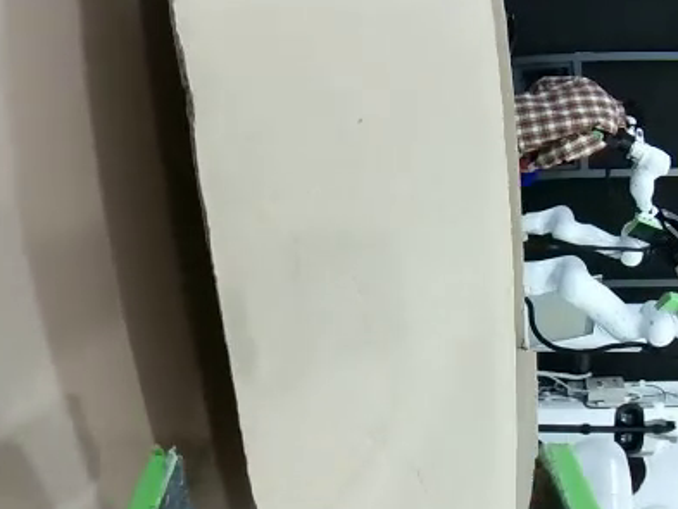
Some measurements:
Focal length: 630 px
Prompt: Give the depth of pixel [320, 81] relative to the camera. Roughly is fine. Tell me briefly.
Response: 17 centimeters, roughly.

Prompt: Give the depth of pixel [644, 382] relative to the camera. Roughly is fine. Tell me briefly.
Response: 476 centimeters, roughly.

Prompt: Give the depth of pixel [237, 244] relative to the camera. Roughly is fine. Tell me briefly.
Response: 16 centimeters, roughly.

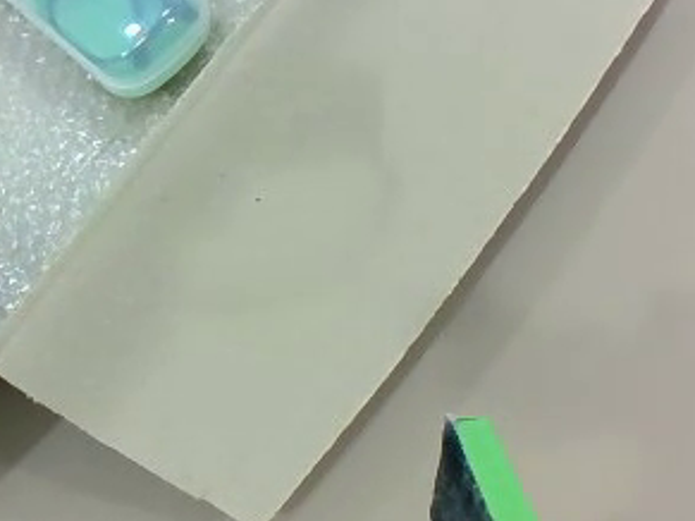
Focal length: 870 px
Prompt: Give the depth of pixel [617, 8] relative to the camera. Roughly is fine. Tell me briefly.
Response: 34 centimeters, roughly.

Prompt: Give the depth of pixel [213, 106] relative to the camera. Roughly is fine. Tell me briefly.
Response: 28 centimeters, roughly.

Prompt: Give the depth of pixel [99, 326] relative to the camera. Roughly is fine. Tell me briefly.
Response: 28 centimeters, roughly.

